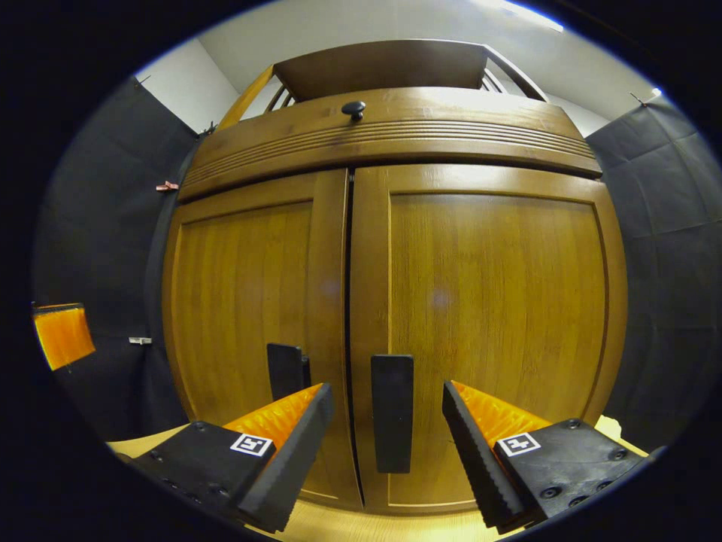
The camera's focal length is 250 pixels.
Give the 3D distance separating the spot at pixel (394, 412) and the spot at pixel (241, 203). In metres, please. 0.276
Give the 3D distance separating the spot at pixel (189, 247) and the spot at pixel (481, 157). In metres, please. 0.358
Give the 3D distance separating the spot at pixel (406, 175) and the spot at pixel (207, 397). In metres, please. 0.383
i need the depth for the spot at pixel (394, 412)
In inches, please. 5.5
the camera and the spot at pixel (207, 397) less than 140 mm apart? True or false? False
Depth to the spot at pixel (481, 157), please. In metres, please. 0.193
